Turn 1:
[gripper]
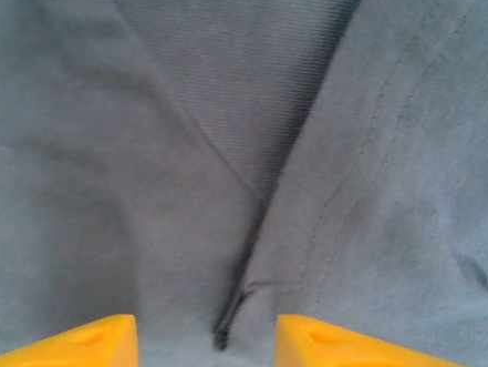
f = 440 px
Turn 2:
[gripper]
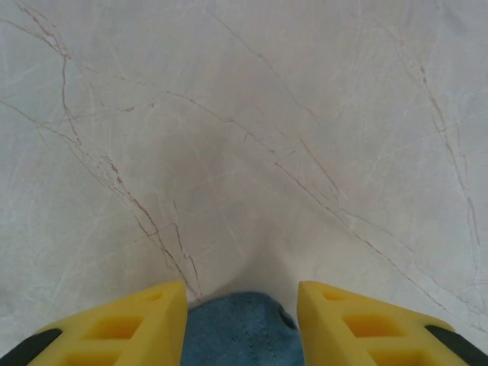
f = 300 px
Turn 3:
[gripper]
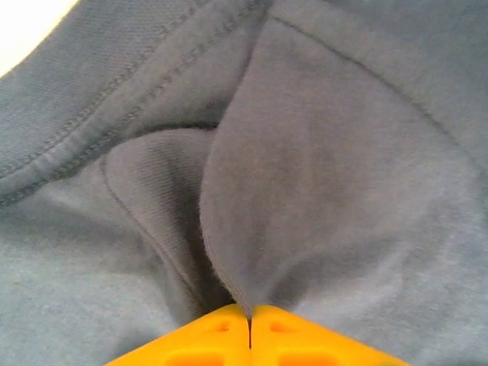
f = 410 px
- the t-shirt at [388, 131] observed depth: 0.087 m.
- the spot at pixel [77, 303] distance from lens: 0.108 m.
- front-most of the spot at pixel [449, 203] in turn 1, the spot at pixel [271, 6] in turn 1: The spot at pixel [271, 6] in turn 1.
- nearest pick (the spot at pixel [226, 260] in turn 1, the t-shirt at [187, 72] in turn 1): The t-shirt at [187, 72] in turn 1.
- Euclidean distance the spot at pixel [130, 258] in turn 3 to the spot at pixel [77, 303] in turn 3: 0.022 m.
